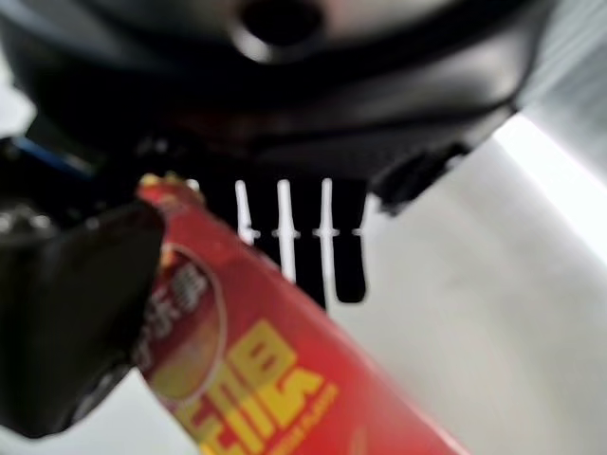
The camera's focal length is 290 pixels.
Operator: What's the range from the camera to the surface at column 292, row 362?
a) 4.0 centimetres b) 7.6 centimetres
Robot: b) 7.6 centimetres
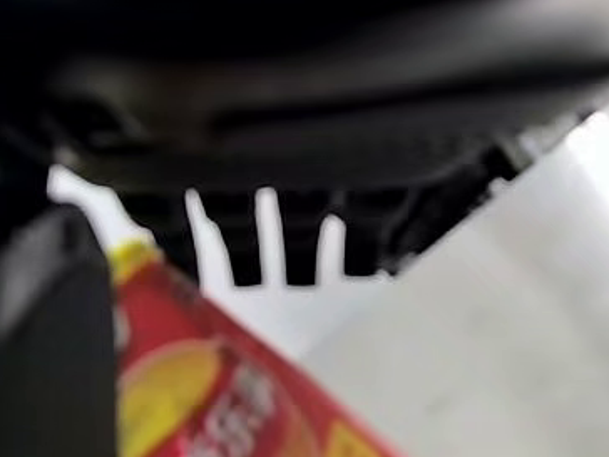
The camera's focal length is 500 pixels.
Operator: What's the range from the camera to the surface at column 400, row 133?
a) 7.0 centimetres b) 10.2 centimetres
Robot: a) 7.0 centimetres
